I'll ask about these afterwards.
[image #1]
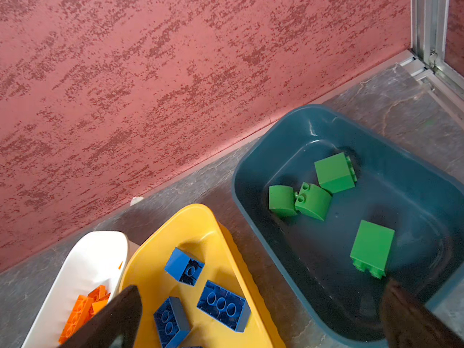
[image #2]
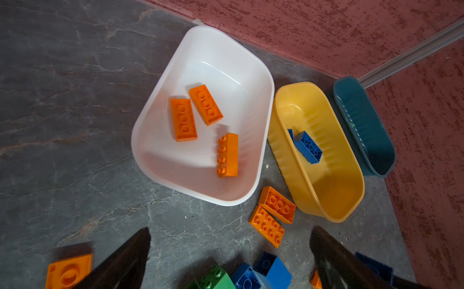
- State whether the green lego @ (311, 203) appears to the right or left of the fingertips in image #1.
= right
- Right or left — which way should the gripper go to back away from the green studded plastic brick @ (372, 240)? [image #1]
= left
